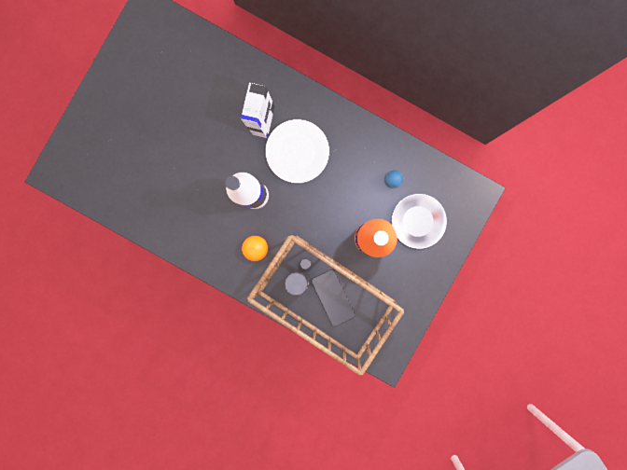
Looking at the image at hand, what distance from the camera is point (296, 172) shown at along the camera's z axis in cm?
134.3

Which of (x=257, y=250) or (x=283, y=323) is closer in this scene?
(x=283, y=323)

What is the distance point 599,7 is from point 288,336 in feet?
5.060

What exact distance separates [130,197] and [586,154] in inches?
69.49

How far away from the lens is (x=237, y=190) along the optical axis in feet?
3.566

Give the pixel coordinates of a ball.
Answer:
(394,178)

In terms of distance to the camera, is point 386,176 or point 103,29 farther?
point 103,29

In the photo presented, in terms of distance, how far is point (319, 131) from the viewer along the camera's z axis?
1.332 m

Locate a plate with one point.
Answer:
(419,221)

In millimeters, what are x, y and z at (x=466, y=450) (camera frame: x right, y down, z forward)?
(633, 896, 1978)

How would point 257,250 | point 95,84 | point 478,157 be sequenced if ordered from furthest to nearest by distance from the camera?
point 478,157 > point 95,84 > point 257,250

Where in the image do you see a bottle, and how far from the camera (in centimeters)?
(246, 190), 112.8 centimeters

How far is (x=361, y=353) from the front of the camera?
1327mm

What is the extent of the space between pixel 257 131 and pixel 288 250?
0.330m

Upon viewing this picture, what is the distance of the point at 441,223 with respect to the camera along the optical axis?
131.7 cm

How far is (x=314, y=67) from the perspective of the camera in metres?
2.018

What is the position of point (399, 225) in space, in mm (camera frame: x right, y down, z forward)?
(239, -27, 1327)

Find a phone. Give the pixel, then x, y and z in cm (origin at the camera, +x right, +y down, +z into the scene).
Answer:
(333, 297), at (5.6, 17.4, 133.6)

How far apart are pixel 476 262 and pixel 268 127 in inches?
43.70

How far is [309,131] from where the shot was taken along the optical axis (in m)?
1.339

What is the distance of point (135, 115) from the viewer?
1372mm
